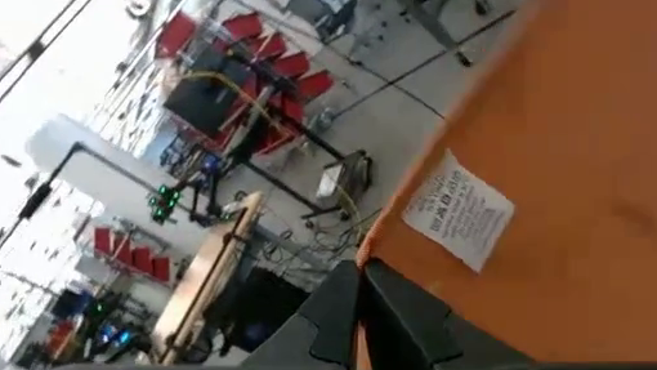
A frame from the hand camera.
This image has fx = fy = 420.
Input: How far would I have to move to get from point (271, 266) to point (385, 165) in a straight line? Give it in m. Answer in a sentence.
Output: It comes to 1.12 metres.
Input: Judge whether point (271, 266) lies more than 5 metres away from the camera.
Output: no
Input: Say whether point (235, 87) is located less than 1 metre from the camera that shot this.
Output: no
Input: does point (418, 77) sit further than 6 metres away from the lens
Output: no
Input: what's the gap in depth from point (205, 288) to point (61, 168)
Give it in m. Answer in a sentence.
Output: The gap is 0.61 metres.
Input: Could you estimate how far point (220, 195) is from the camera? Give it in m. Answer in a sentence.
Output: Point (220, 195) sits about 3.00 metres away.
